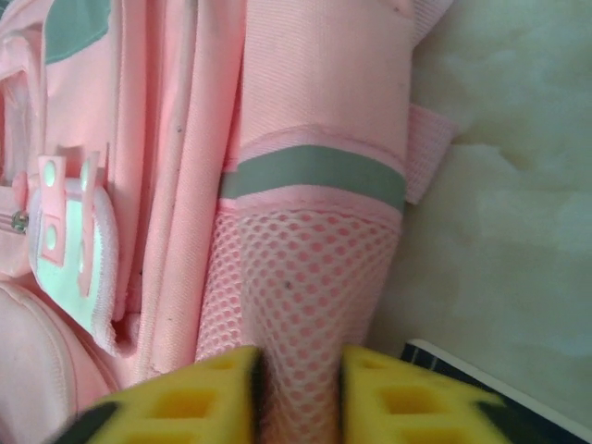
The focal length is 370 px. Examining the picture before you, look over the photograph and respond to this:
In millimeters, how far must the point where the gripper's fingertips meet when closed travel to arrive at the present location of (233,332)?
21

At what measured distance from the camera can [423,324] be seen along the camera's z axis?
0.108 metres

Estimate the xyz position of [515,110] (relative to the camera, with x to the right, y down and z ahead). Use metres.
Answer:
(0.060, -0.032, 0.099)

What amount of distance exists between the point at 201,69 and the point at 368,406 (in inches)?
3.94

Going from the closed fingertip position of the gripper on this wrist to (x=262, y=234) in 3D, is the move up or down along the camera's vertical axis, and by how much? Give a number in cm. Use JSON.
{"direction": "up", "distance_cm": 3.3}

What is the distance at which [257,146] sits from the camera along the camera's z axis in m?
0.090

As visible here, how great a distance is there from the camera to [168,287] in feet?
0.368

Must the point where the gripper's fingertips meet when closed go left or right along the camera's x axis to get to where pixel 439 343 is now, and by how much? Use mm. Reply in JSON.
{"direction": "right", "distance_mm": 41}

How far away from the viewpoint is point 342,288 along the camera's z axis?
0.083 metres

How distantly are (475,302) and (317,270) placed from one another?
0.163 ft

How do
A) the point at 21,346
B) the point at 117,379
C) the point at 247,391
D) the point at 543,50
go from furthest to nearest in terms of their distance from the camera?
the point at 21,346
the point at 117,379
the point at 543,50
the point at 247,391

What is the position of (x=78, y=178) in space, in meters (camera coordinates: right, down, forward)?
(-0.098, -0.021, 0.163)

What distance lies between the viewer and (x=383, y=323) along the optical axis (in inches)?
4.61

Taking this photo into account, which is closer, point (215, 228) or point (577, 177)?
point (577, 177)

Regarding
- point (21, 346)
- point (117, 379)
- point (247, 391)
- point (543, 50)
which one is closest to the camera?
point (247, 391)

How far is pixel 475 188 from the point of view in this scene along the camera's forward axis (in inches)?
4.07

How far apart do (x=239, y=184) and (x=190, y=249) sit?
1.22 inches

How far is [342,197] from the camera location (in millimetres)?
82

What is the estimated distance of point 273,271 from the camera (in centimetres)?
8.3

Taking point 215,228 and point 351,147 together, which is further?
point 215,228

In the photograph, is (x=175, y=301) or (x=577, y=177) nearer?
(x=577, y=177)

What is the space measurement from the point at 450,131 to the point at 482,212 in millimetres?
27

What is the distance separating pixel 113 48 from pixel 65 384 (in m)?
0.131

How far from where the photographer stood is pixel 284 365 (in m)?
0.081

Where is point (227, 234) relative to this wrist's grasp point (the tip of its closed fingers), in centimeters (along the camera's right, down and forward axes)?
(-2.1, -3.3, 1.7)

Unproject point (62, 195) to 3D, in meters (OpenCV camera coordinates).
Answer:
(-0.112, -0.015, 0.173)

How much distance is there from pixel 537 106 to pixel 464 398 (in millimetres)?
78
